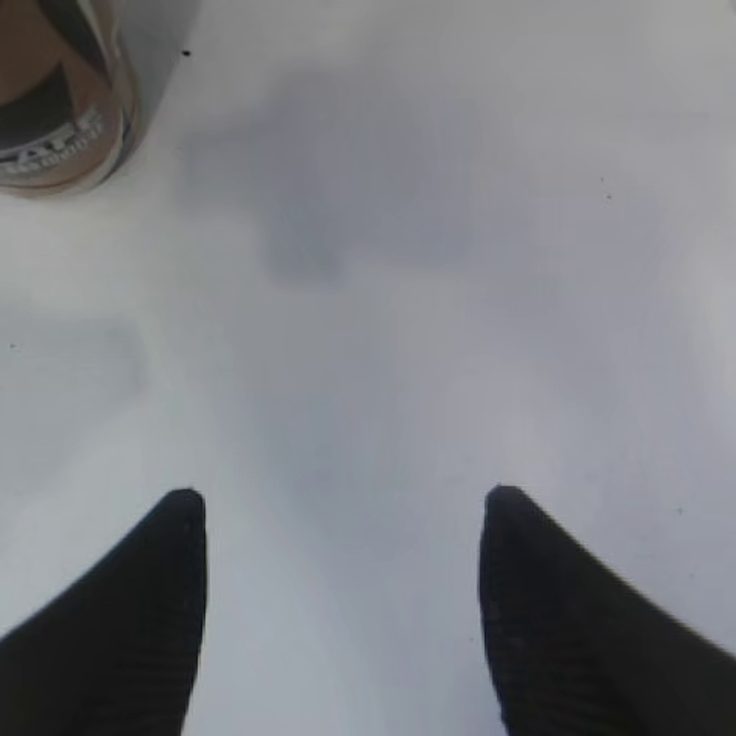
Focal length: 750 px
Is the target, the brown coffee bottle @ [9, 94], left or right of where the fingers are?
left
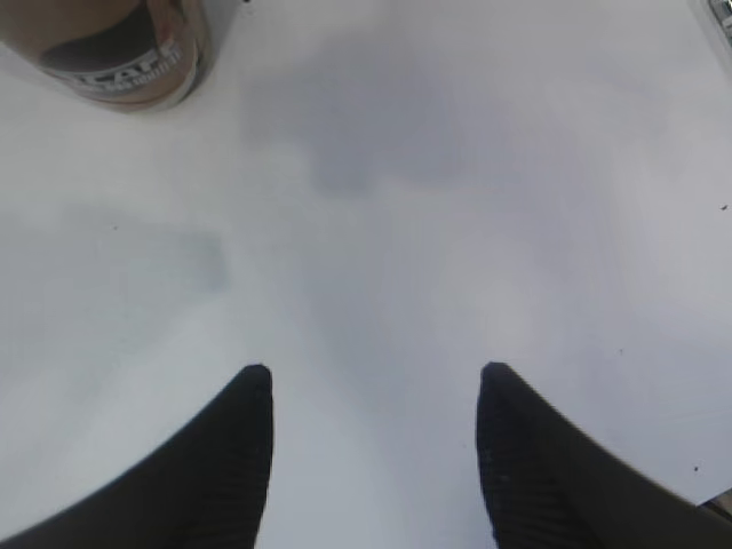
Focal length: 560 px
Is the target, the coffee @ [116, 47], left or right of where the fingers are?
left
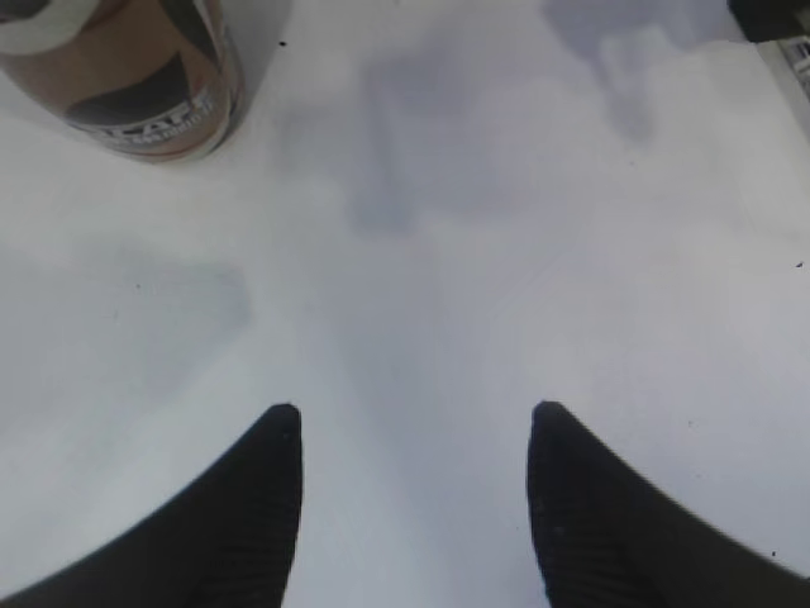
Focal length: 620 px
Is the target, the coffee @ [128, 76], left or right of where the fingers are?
left
